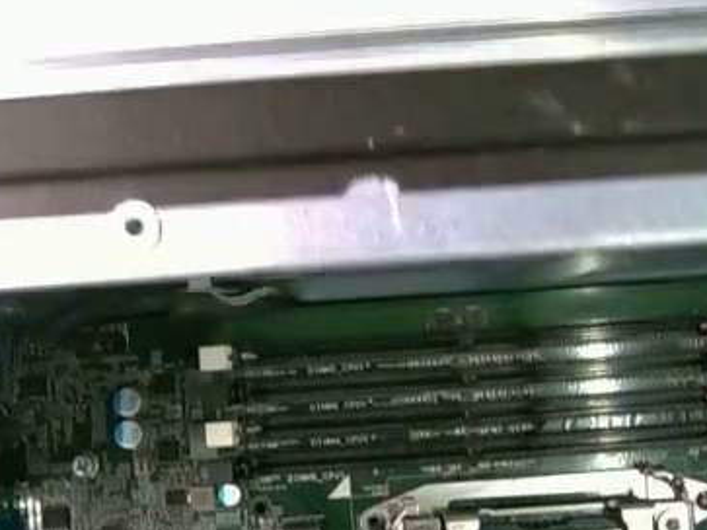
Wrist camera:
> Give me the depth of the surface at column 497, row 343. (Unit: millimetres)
222
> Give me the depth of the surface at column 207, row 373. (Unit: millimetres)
202
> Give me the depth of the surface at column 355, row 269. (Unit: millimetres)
76
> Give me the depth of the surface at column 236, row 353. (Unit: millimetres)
208
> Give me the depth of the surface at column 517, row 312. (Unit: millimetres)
224
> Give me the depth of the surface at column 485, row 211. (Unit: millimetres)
76
